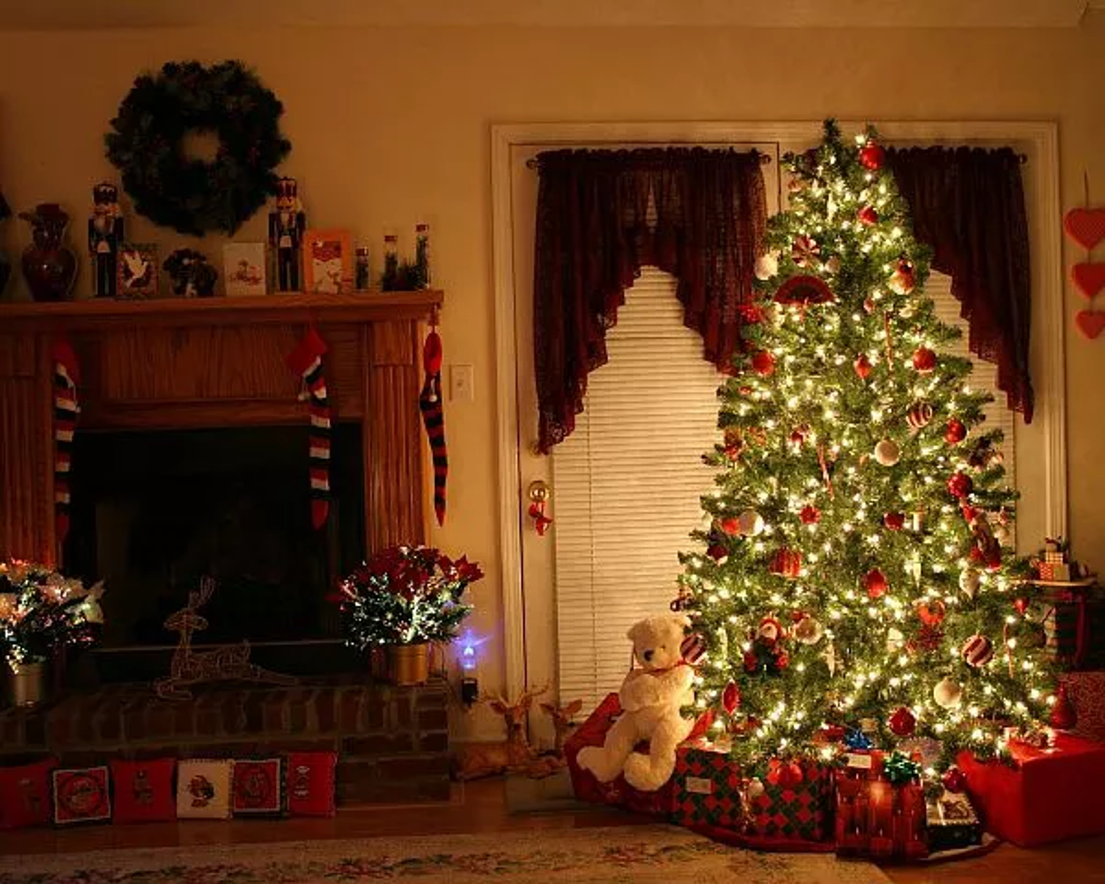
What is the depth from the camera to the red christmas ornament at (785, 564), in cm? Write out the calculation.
Edges: (769, 563), (801, 563)
Real span across the line of sight ≈ 9.8 cm
Apparent span = 801 - 769 = 32 px
Focal length ≈ 1200 px
Distance = focal length · real span / apparent span = 1200 · 9.8 / 32 = 367.5 cm
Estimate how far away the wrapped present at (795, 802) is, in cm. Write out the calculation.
Edges: (749, 802), (833, 802)
Real span across the line of sight ≈ 25.8 cm
Apparent span = 833 - 749 = 84 px
Distance = focal length · real span / apparent span = 1200 · 25.8 / 84 = 368.6 cm
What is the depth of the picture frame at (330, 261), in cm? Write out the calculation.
Edges: (330, 230), (330, 293)
Real span across the line of sight ≈ 24.5 cm
Apparent span = 293 - 230 = 63 px
Distance = focal length · real span / apparent span = 1200 · 24.5 / 63 = 466.7 cm
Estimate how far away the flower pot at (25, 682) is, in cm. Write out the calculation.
Edges: (28, 662), (28, 707)
Real span across the line of sight ≈ 15.9 cm
Apparent span = 707 - 662 = 45 px
Distance = focal length · real span / apparent span = 1200 · 15.9 / 45 = 424.0 cm
